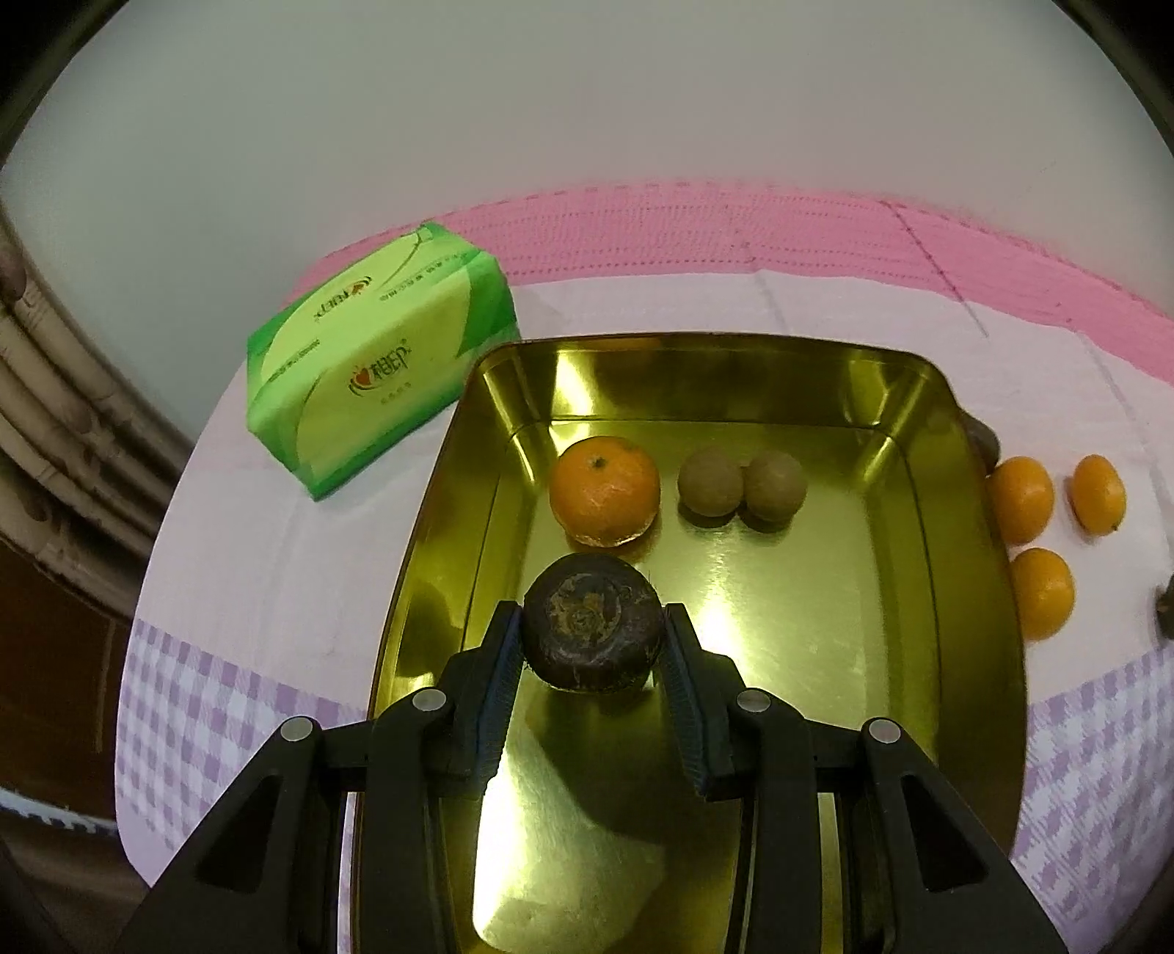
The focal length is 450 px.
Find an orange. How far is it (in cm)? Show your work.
Location: (605, 481)
Edges: (549, 491), (660, 491)
Apparent size = 660 - 549 = 111 px
True size ≈ 3.6 cm
Depth = focal length × true size / apparent size = 450 × 3.6 / 111 = 14.6 cm
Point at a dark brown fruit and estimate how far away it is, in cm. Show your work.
Location: (593, 621)
Edges: (521, 618), (663, 626)
Apparent size = √((663 - 521)² + (626 - 618)²) = 142 px
True size ≈ 3.4 cm
Depth = focal length × true size / apparent size = 450 × 3.4 / 142 = 10.8 cm
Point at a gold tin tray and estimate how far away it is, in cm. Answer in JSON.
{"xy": [874, 607], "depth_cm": 13.0}
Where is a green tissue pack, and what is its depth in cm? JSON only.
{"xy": [385, 343], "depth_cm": 16.8}
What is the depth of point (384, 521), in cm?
18.5
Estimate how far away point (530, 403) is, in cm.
17.8
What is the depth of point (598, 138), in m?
0.281
